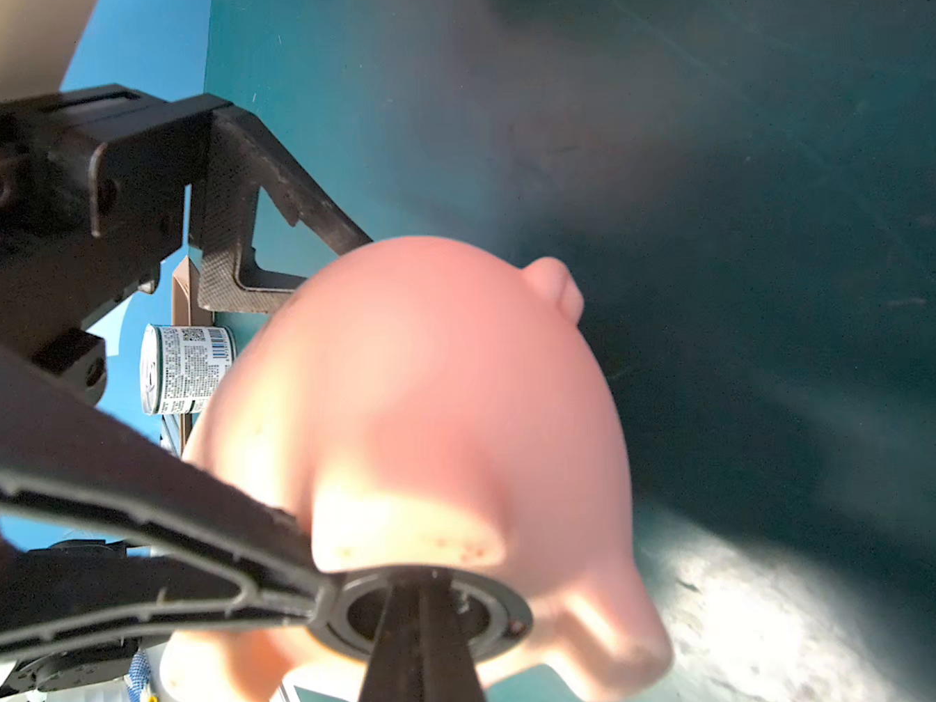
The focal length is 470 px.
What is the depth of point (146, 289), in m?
0.15
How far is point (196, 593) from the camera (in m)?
0.08
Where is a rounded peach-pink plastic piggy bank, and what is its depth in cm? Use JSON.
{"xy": [410, 413], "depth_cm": 7.9}
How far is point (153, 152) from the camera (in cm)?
12.8
